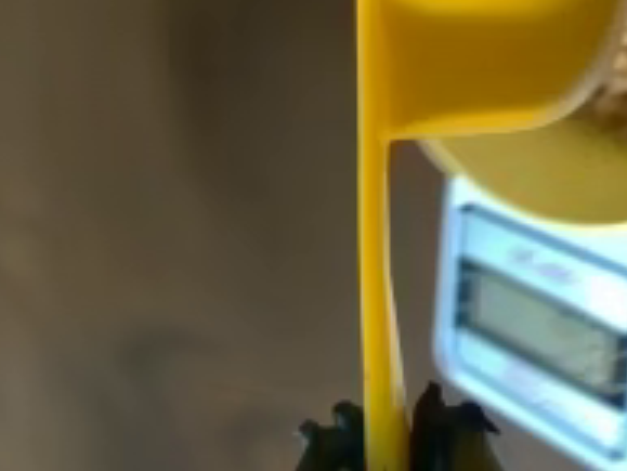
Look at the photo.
Q: Could you tell me how far apart the point at (112, 34) and the point at (164, 453) really are?
A) 292 mm
B) 417 mm
C) 204 mm
D) 143 mm
A: C
Q: Could you tell me how far apart the point at (125, 342) and the point at (56, 170) really are?
A) 216 mm
B) 109 mm
A: B
Q: Could you tell me how far apart the point at (50, 125) and the point at (570, 326) really are?
A) 369 mm
B) 795 mm
A: A
